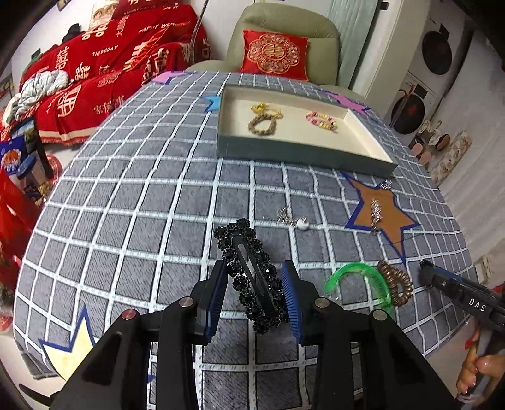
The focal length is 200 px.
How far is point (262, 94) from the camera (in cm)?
34.5
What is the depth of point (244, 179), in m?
0.215
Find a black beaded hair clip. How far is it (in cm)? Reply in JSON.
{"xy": [264, 302], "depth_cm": 10.6}
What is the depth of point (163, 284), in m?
0.138
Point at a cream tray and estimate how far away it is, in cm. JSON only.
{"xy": [319, 151], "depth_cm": 23.1}
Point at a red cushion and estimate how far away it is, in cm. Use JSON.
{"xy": [270, 53], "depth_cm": 84.3}
